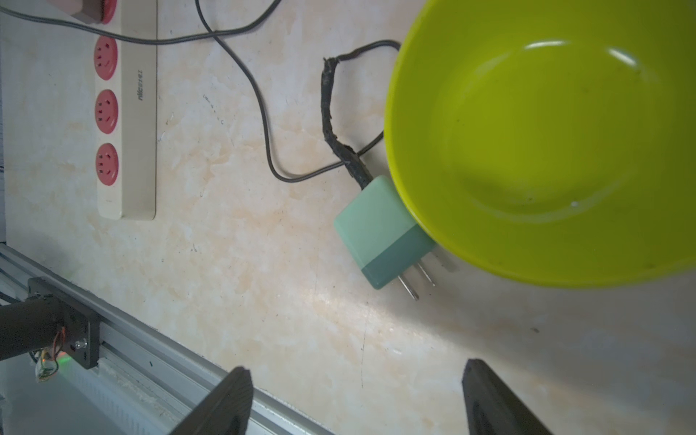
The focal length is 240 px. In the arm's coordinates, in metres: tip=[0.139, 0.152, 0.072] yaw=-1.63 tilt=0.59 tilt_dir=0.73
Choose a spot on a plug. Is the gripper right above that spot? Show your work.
Plug: at (380, 229)
Spot straight below the gripper: (390, 313)
Error right in the picture ~ 0.000 m
Error up in the picture ~ 0.050 m
Picture right, in the arm's axes = (cos(yaw), sin(yaw)) = (cos(-1.63), sin(-1.63)) = (-0.059, -0.998)
Picture up, in the arm's axes = (-sin(yaw), cos(yaw)) = (0.998, -0.059)
Move = error right * picture right + error up * picture up = 0.000 * (-0.059, -0.998) + 0.050 * (0.998, -0.059) = (0.050, -0.003) m
Target = tip + move = (0.139, 0.152) + (0.050, -0.003) = (0.189, 0.149) m
Distance to move = sqrt(0.050**2 + (-0.003)**2) = 0.050 m
Lined up (within 0.02 m)? 0.050 >= 0.02, so no
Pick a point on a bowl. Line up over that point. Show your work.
Bowl: at (527, 150)
Spot straight below the gripper: (390, 313)
Error right in the picture ~ 0.065 m
Error up in the picture ~ 0.085 m
Picture right, in the arm's axes = (cos(yaw), sin(yaw)) = (cos(-1.63), sin(-1.63)) = (-0.059, -0.998)
Picture up, in the arm's axes = (-sin(yaw), cos(yaw)) = (0.998, -0.059)
Move = error right * picture right + error up * picture up = 0.065 * (-0.059, -0.998) + 0.085 * (0.998, -0.059) = (0.081, -0.070) m
Target = tip + move = (0.139, 0.152) + (0.081, -0.070) = (0.220, 0.082) m
Distance to move = sqrt(0.081**2 + (-0.070)**2) = 0.107 m
Lined up to begin with (within 0.02 m)? 0.107 >= 0.02, so no
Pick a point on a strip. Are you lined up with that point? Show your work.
Strip: at (135, 169)
Spot straight below the gripper: (390, 313)
Error right in the picture ~ -0.242 m
Error up in the picture ~ 0.098 m
Picture right, in the arm's axes = (cos(yaw), sin(yaw)) = (cos(-1.63), sin(-1.63)) = (-0.059, -0.998)
Picture up, in the arm's axes = (-sin(yaw), cos(yaw)) = (0.998, -0.059)
Move = error right * picture right + error up * picture up = -0.242 * (-0.059, -0.998) + 0.098 * (0.998, -0.059) = (0.112, 0.236) m
Target = tip + move = (0.139, 0.152) + (0.112, 0.236) = (0.251, 0.388) m
Distance to move = sqrt(0.112**2 + 0.236**2) = 0.261 m
Lined up (within 0.02 m)? 0.261 >= 0.02, so no
